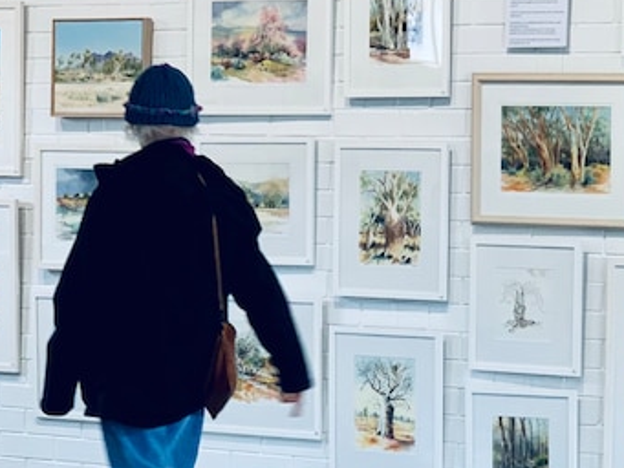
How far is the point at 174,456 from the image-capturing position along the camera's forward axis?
5.30 meters

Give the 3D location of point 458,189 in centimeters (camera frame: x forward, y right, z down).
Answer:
(618, 49, -15)

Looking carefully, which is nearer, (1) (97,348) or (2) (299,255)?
(1) (97,348)

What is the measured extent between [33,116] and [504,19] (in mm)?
1889

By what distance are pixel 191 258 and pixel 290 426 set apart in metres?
1.43

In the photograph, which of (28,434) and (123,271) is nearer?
(123,271)

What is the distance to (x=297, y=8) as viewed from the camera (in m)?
6.44

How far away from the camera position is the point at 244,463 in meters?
6.59

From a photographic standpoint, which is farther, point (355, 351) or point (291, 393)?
point (355, 351)

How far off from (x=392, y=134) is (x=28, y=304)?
1.62 m

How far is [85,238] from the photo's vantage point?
206 inches

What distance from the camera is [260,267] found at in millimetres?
5291

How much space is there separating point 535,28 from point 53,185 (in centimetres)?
195

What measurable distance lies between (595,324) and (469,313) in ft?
1.45

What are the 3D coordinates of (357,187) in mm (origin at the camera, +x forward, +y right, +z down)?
(6324, 155, -158)

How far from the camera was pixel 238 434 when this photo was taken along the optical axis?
21.6 ft

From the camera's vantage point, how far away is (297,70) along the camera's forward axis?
21.1ft

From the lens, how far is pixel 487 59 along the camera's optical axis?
20.0ft

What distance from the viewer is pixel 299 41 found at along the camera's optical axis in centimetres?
644

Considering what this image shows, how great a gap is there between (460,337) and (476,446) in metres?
0.37

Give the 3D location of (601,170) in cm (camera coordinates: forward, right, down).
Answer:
(590, 92, -20)
